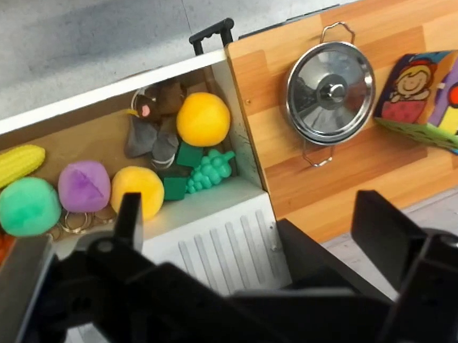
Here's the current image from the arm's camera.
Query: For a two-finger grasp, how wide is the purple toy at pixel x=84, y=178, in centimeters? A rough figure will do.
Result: 6
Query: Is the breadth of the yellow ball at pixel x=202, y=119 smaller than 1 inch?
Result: No.
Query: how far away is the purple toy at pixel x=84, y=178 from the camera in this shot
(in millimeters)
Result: 428
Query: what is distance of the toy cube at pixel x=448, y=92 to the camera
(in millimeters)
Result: 393
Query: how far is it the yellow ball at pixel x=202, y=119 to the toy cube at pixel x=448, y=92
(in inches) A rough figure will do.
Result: 10
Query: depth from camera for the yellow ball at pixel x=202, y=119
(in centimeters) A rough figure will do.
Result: 43
